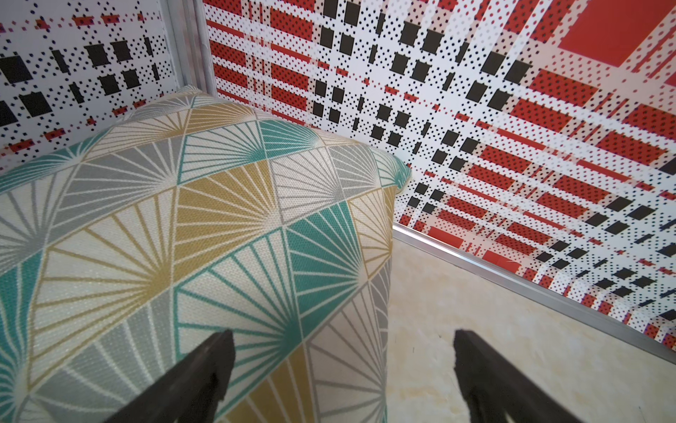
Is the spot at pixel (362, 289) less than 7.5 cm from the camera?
No.
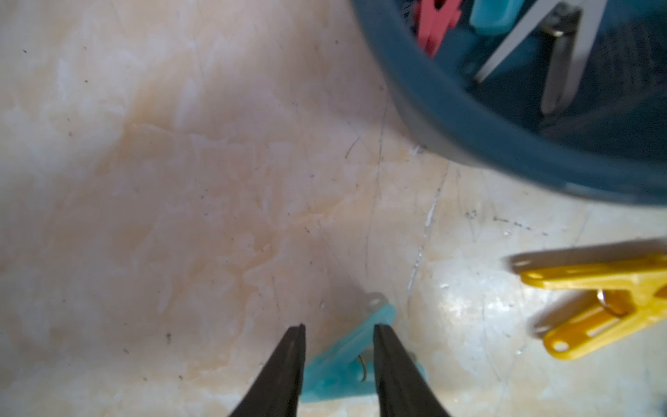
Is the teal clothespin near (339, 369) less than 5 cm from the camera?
No.
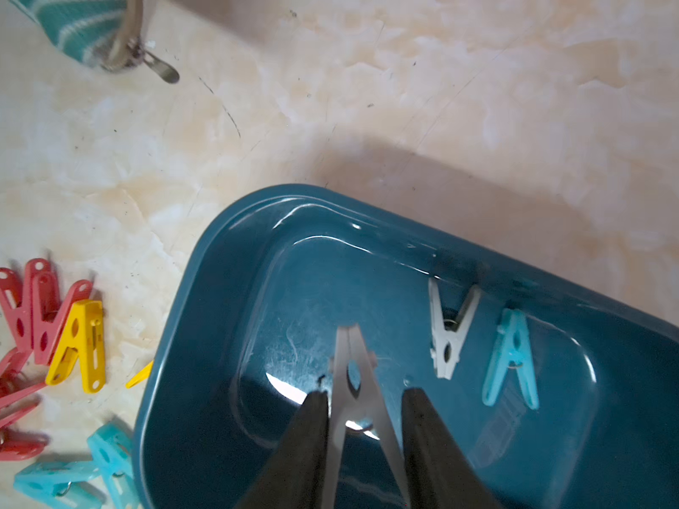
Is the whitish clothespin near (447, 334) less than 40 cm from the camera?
Yes.
